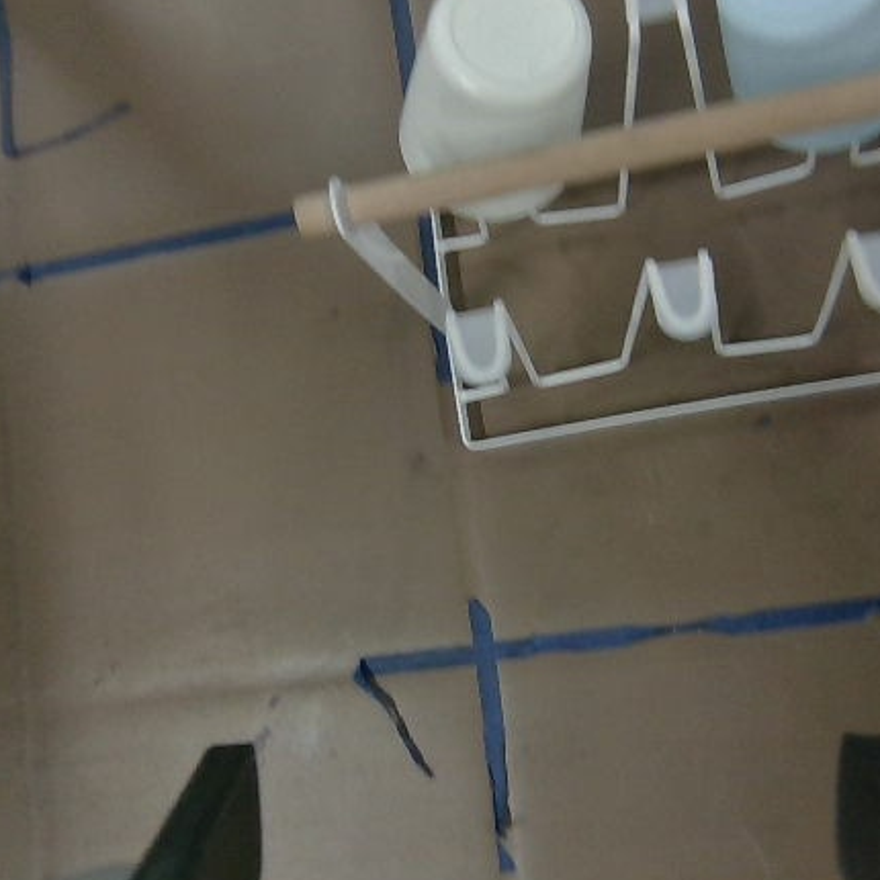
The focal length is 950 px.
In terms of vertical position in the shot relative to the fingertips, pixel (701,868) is further down.
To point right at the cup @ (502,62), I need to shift 0.2 centimetres left and 16.7 centimetres up.
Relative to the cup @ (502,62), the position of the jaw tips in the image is lower.
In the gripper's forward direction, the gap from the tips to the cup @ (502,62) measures 20.8 centimetres.
